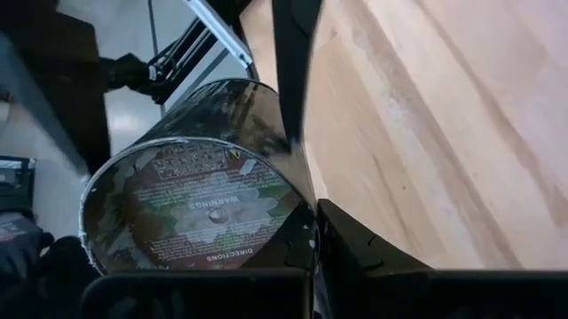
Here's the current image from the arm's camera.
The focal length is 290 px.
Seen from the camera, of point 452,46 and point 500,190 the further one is point 452,46.
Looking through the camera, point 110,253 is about 0.109 m away.
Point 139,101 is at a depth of 2.879 m.
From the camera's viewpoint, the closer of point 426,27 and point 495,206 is point 495,206.
